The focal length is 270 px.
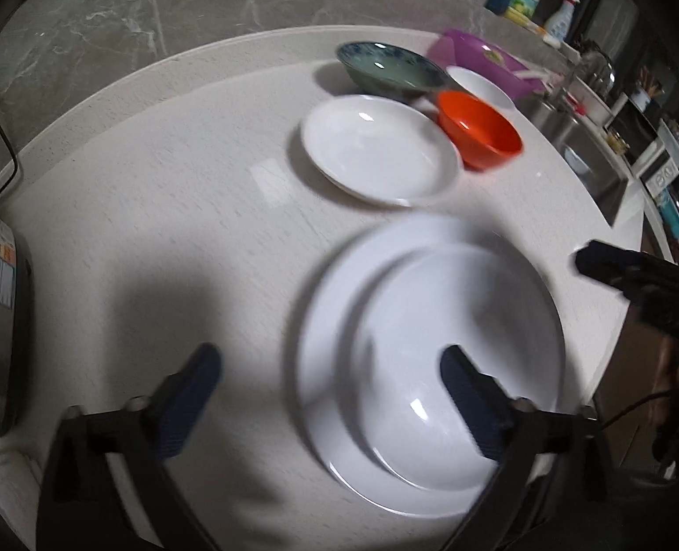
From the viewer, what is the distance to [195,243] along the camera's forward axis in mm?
185

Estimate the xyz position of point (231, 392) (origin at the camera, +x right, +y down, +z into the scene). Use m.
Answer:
(-0.068, 0.074, 0.151)

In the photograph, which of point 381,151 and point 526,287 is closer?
point 526,287

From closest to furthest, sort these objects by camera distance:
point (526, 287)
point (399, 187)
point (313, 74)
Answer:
point (526, 287)
point (399, 187)
point (313, 74)

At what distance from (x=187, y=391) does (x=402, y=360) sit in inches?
5.39

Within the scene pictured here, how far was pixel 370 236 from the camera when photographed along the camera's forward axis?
0.660 feet

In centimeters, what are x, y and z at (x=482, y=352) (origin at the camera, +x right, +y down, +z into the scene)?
(10.9, 5.9, 18.1)

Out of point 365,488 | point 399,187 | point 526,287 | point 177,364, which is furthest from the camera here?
point 399,187

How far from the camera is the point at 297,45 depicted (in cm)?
27.0

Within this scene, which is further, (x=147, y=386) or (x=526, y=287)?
(x=526, y=287)

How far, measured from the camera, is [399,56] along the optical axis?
0.274 meters

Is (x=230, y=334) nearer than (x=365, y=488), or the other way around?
(x=365, y=488)

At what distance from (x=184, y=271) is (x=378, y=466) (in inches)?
7.44

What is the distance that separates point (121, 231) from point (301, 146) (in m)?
0.187

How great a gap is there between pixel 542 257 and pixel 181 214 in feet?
1.159

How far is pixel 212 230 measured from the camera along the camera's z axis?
191 millimetres

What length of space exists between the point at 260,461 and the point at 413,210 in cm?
22.5

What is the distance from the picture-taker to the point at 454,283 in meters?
0.194

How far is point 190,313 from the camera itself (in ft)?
0.543

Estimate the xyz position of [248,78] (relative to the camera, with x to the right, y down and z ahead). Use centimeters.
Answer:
(-11.9, -26.4, 27.8)

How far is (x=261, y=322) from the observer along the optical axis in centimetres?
17.1

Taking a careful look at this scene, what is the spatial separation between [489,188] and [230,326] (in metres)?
0.284

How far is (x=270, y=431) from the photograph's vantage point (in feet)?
0.474
